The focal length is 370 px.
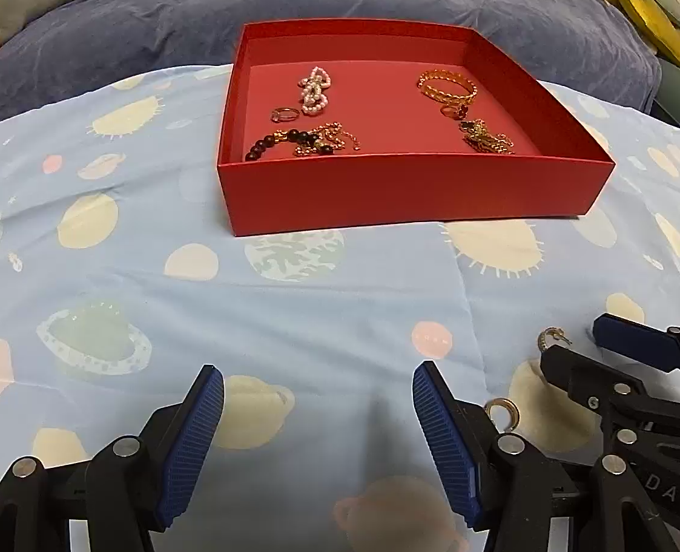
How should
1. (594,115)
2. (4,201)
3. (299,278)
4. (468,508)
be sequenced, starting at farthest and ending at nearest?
(594,115) > (4,201) > (299,278) > (468,508)

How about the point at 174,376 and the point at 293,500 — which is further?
the point at 174,376

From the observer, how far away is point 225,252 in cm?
19.1

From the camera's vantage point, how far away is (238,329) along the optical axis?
0.541 ft

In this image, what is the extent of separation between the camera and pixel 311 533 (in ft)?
0.379

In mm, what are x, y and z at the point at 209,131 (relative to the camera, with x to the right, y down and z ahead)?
(-98, -110, 257)

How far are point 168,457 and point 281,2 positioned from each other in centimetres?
80.4

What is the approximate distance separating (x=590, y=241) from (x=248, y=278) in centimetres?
22.3

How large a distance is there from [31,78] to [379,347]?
0.971 metres

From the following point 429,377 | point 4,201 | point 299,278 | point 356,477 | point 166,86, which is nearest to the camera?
point 429,377

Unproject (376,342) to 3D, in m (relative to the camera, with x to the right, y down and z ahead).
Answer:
(0.016, 0.030, 0.166)

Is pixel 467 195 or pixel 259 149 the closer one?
pixel 467 195

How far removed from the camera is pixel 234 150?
208mm

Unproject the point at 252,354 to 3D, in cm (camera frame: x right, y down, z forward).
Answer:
(-3.8, 3.4, 15.8)

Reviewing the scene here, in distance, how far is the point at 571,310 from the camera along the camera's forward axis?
0.183 metres

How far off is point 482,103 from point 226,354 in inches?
12.11

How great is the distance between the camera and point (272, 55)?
323mm

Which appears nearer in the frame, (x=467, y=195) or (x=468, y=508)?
(x=468, y=508)

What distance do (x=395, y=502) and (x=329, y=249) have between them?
0.126 m

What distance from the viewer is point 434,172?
0.590ft

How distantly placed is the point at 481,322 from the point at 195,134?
0.233 metres

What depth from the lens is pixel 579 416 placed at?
0.479 feet

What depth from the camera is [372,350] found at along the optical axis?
0.537 feet
